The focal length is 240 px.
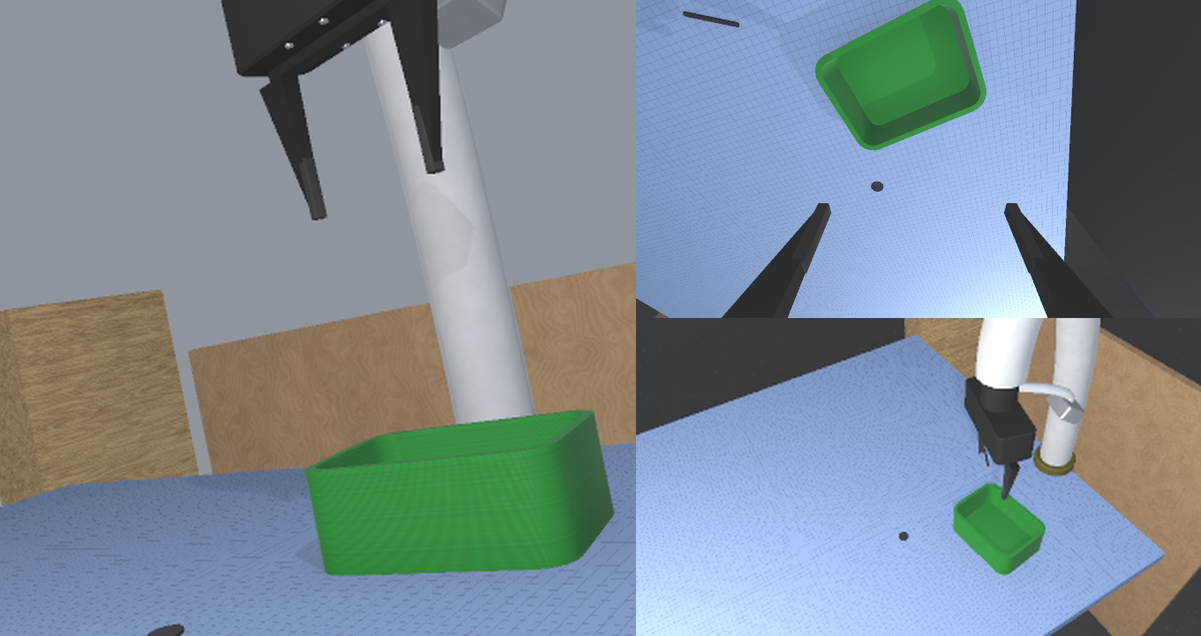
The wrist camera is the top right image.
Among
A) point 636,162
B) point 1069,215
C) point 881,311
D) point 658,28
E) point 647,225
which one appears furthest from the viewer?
point 1069,215

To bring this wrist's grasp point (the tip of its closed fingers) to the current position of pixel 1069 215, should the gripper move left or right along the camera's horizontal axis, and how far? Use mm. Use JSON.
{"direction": "right", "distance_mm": 1039}

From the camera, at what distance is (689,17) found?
0.845ft

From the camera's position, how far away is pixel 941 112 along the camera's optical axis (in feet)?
0.913

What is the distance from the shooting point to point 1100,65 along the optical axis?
696 millimetres

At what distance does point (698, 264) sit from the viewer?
48.0cm

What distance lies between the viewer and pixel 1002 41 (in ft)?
0.919

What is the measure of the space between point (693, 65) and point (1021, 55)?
1.280ft

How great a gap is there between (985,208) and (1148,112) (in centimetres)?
50.4

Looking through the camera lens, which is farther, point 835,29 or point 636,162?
point 636,162

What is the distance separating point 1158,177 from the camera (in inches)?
23.62

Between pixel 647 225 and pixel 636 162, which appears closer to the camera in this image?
pixel 636 162

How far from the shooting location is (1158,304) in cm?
71.7

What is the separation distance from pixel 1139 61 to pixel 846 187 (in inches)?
28.13

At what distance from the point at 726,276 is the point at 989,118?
0.607 meters

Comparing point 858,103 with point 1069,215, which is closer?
point 858,103

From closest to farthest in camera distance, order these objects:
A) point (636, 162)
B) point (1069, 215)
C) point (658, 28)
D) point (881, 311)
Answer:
point (658, 28) < point (636, 162) < point (881, 311) < point (1069, 215)

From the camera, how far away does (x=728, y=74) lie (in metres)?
0.292

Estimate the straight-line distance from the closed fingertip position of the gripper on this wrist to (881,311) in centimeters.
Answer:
57.9

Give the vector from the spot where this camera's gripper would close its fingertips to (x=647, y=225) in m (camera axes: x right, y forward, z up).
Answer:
(-0.472, 0.283, -0.087)

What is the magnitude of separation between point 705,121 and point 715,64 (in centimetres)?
8.4

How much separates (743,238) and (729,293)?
204 millimetres

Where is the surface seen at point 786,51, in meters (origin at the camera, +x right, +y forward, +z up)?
(-0.154, 0.281, 0.125)

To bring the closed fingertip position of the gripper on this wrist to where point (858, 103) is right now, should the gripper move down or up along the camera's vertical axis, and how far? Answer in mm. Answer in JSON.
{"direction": "up", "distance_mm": 99}

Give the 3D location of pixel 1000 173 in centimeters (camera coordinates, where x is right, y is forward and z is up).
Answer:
(12.9, 38.0, -2.3)

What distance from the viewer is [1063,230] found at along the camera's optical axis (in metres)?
0.454

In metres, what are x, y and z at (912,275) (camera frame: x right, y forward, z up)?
(-0.012, 0.518, -0.251)
